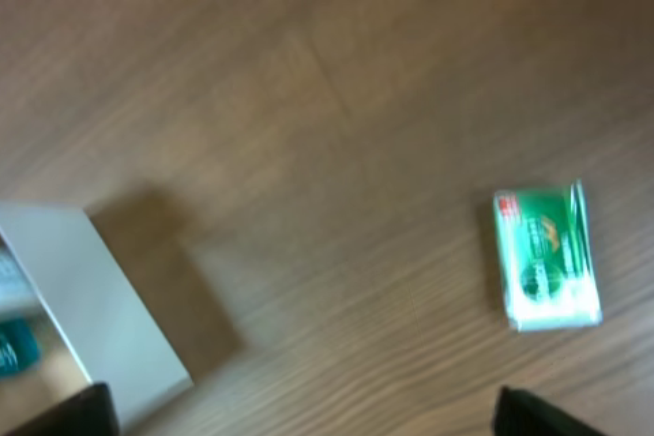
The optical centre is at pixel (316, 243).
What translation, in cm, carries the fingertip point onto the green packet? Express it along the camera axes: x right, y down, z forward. 15.7, -2.4, 20.4
